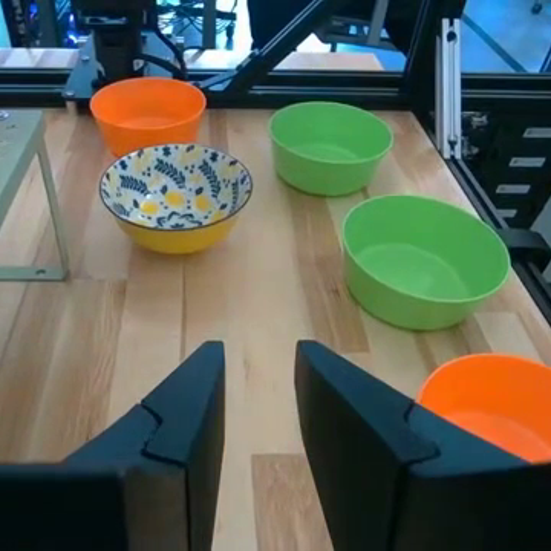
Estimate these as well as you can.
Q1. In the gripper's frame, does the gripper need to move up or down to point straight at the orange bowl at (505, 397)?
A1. down

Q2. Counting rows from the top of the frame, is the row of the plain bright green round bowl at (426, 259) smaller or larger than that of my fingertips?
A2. smaller

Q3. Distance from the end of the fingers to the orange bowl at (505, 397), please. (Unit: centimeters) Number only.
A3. 24.9

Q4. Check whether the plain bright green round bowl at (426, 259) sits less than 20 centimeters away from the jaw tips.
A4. no

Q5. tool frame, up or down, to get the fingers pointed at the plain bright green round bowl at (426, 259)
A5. down

